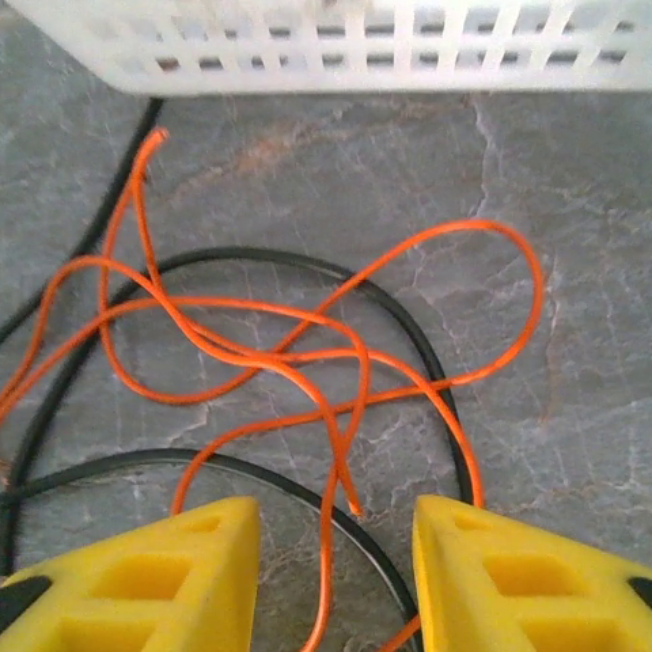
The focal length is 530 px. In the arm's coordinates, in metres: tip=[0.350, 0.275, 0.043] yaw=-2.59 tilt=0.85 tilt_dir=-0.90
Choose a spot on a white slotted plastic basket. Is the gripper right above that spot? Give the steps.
White slotted plastic basket: pixel (303, 79)
Where the gripper would land: (350, 524)
Offset right in the image: about -0.008 m
Offset up in the image: about 0.107 m
Image right, in the arm's axes = (cos(yaw), sin(yaw)) = (cos(-2.59), sin(-2.59)) = (-0.852, -0.524)
Image up, in the arm's axes = (-sin(yaw), cos(yaw)) = (0.524, -0.852)
Move = offset right * image right + offset up * image up = -0.008 * (-0.852, -0.524) + 0.107 * (0.524, -0.852) = (0.063, -0.087) m
New position = tip + move = (0.350, 0.275) + (0.063, -0.087) = (0.413, 0.188) m
Length of the move = sqrt(0.063^2 + (-0.087)^2) = 0.107 m
Lined up (within 0.02 m)? 0.107 >= 0.02, so no
